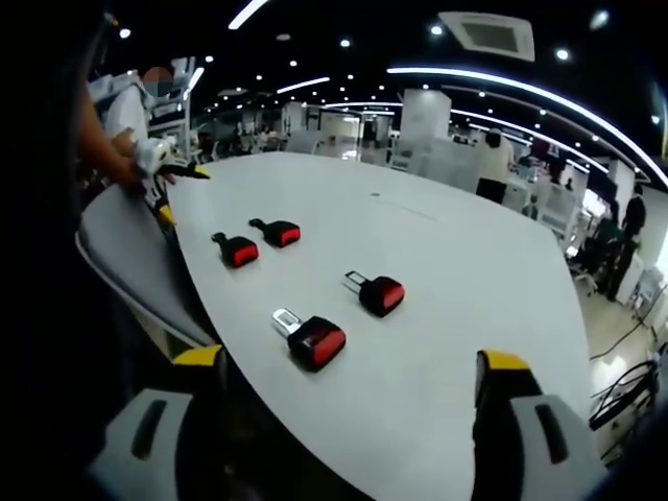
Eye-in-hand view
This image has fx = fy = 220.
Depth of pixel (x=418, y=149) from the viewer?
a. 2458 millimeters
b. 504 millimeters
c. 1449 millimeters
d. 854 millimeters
c. 1449 millimeters
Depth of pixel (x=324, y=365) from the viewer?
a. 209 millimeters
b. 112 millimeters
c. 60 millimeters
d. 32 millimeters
a. 209 millimeters
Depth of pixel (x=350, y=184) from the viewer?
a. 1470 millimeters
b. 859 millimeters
b. 859 millimeters
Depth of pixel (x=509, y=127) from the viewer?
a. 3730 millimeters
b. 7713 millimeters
a. 3730 millimeters
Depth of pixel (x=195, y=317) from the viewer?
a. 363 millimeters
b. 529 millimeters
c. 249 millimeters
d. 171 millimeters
c. 249 millimeters
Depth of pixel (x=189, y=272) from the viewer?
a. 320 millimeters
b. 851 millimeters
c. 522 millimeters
a. 320 millimeters
